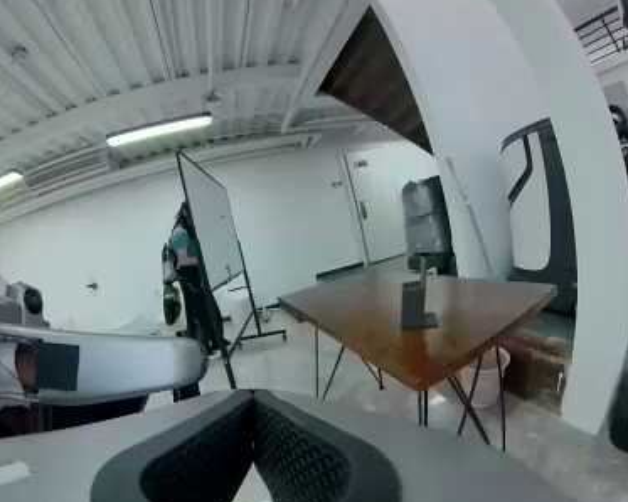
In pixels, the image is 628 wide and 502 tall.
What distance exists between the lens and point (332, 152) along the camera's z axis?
14.284 ft

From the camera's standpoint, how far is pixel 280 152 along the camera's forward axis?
4.010 meters

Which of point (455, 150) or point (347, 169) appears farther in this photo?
point (347, 169)

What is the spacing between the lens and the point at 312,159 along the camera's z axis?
13.809 feet

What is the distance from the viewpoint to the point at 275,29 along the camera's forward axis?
6.001 ft

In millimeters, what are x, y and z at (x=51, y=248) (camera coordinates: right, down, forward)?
(-3906, -71, 2577)

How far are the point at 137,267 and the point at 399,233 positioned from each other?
14.753 feet

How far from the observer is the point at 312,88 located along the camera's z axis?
2.619 meters

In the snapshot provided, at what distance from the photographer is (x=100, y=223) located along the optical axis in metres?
2.904

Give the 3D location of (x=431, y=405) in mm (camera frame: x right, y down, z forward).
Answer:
(657, 799, 1222)

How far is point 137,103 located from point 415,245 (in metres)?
3.423

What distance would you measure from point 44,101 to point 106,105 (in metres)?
0.618

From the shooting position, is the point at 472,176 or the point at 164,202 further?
the point at 164,202

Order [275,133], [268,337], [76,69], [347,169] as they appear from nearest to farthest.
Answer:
1. [76,69]
2. [268,337]
3. [275,133]
4. [347,169]

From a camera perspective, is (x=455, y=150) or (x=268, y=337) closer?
(x=455, y=150)

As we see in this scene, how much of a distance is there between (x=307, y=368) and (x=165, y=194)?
10.143 feet

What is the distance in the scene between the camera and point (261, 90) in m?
2.697

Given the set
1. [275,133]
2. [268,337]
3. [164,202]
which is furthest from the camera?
[275,133]

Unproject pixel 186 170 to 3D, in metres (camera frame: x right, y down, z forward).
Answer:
(-0.757, -0.498, 1.374)

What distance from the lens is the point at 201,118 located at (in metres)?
2.318

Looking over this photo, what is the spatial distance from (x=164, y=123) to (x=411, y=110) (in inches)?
109.50

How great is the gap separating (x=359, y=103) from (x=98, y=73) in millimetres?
2834

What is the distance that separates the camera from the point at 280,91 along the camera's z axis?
9.279 ft
